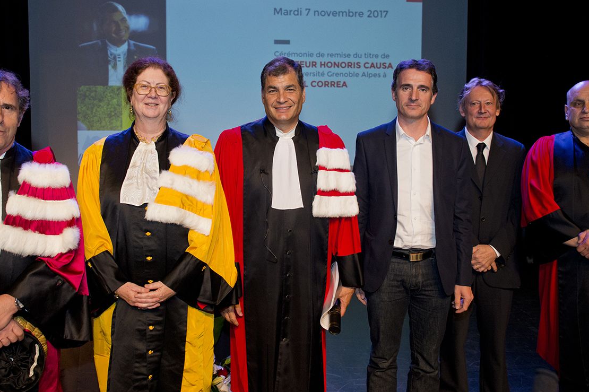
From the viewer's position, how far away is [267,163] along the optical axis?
2.27m

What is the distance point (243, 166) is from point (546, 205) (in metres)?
1.58

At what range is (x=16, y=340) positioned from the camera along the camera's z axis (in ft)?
6.01

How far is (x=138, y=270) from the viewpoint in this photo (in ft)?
6.63

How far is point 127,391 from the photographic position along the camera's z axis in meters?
2.01

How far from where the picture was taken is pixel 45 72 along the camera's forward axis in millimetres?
4819

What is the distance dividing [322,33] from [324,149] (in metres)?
2.95

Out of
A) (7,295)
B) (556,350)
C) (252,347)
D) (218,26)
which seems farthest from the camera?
(218,26)

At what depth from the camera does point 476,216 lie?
2.73 m

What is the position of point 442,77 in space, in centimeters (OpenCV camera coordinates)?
(155, -124, 519)

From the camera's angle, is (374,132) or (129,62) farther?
(129,62)

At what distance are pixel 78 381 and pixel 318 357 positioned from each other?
153 cm

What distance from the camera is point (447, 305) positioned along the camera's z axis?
2450mm

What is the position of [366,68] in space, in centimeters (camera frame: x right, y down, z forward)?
(72, -128, 496)

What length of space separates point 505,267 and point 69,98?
4.23 meters

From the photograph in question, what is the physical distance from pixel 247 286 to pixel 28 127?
3.81 m

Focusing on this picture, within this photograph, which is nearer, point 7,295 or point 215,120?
point 7,295

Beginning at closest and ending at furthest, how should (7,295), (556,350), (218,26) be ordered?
(7,295)
(556,350)
(218,26)

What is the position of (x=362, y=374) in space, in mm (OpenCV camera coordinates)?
(485, 1270, 3544)

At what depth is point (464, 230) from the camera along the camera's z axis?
244 centimetres

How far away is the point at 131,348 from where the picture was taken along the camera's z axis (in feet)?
6.56

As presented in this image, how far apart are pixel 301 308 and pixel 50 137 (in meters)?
3.76

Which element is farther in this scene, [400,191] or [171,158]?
[400,191]
